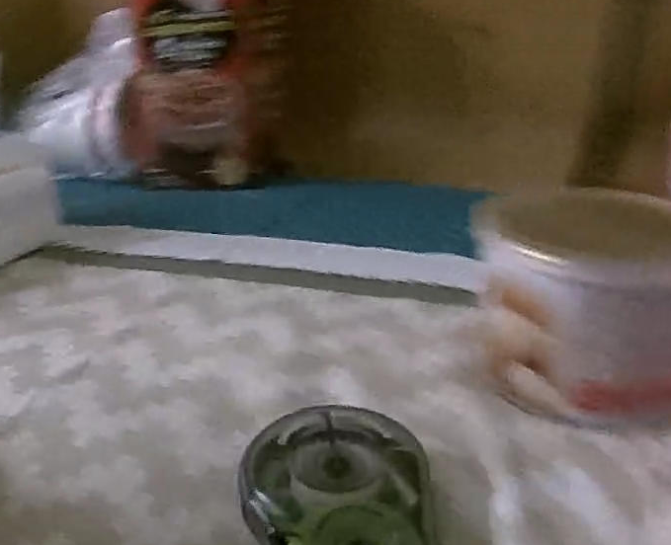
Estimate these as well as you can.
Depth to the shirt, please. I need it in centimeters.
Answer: not in the image
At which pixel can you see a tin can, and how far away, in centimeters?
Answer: column 604, row 300, 19.8 cm
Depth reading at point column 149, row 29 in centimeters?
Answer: 47.2 cm
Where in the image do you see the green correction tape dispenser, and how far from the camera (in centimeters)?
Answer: column 347, row 527, 13.4 cm
